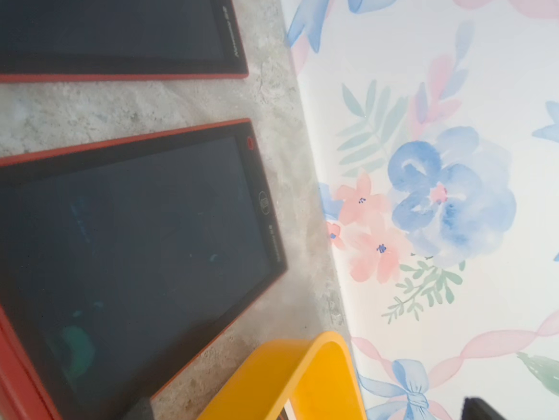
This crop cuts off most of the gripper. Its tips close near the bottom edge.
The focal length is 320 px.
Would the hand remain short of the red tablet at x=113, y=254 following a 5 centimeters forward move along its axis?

yes

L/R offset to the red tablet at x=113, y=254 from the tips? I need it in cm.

My estimate is 11.0 centimeters to the left.

